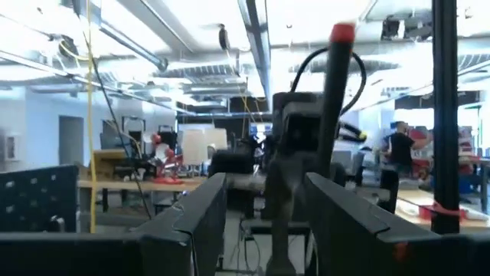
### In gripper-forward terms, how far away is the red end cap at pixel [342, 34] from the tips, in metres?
The red end cap at pixel [342, 34] is 0.069 m ahead.

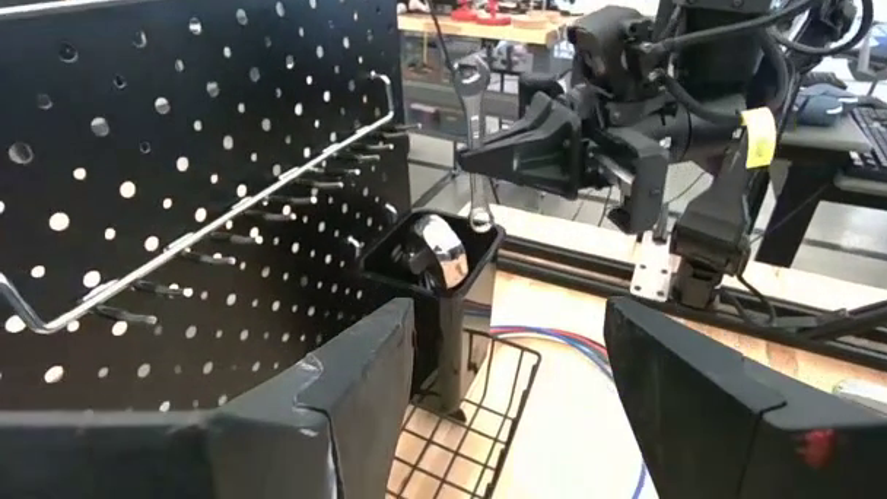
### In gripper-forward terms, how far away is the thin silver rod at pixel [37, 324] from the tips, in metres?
The thin silver rod at pixel [37, 324] is 0.040 m ahead.

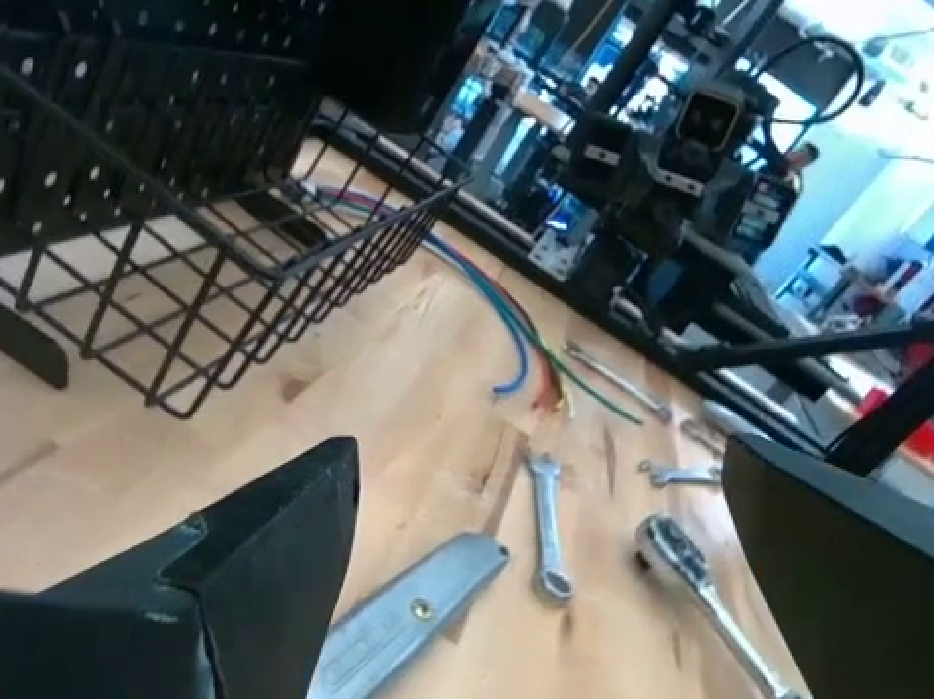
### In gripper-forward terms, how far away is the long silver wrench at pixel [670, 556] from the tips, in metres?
The long silver wrench at pixel [670, 556] is 0.215 m ahead.

